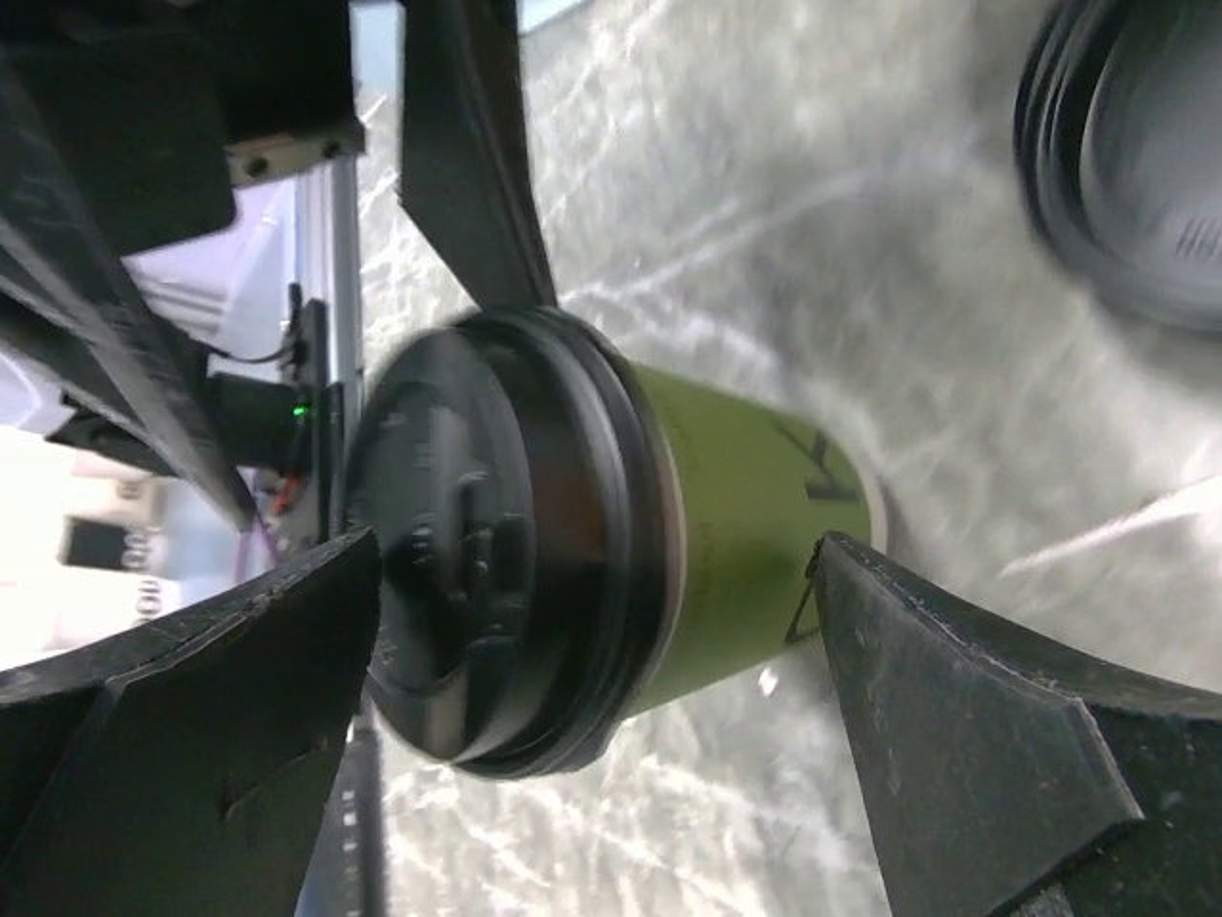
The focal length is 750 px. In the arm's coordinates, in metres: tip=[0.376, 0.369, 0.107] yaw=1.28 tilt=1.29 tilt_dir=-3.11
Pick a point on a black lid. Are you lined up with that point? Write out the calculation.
Black lid: at (506, 491)
Spot straight below the gripper: (598, 547)
Offset right in the image ≈ 0.013 m, after correcting for the viewing angle (in raw pixels, the point is left of the landing spot)
Offset up in the image ≈ 0.004 m
Image right, in the arm's axes = (cos(yaw), sin(yaw)) = (cos(1.28), sin(1.28)) = (0.287, 0.958)
Image up, in the arm's axes = (-sin(yaw), cos(yaw)) = (-0.958, 0.287)
Move = offset right × image right + offset up × image up = 0.013 × (0.287, 0.958) + 0.004 × (-0.958, 0.287) = (0.000, 0.014) m
Goal = tip + move = (0.376, 0.369) + (0.000, 0.014) = (0.376, 0.383) m
Distance to move = √(0.000² + 0.014²) = 0.014 m
Lined up (within 0.02 m)? 0.014 < 0.02, so yes
